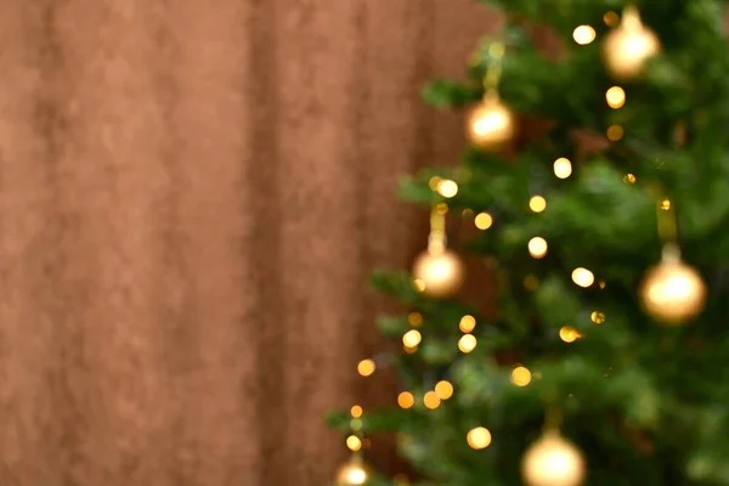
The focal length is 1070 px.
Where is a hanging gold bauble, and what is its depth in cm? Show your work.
Position in the image: (673, 289)
Opposite edges: (666, 247), (678, 323)
Apparent span = sqrt((678 - 666)^2 + (323 - 247)^2) = 77 px
Actual span: about 6.8 cm
Depth = focal length * actual span / apparent span = 1070 * 6.8 / 77 = 94.5 cm
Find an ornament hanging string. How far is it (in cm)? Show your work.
Position in the image: (493, 71)
Opposite edges: (489, 99), (498, 43)
Apparent span = sqrt((498 - 489)^2 + (99 - 43)^2) = 57 px
Actual span: about 5.9 cm
Depth = focal length * actual span / apparent span = 1070 * 5.9 / 57 = 110.8 cm
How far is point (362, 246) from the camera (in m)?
1.487
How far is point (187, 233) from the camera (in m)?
1.420
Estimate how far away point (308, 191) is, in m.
1.457
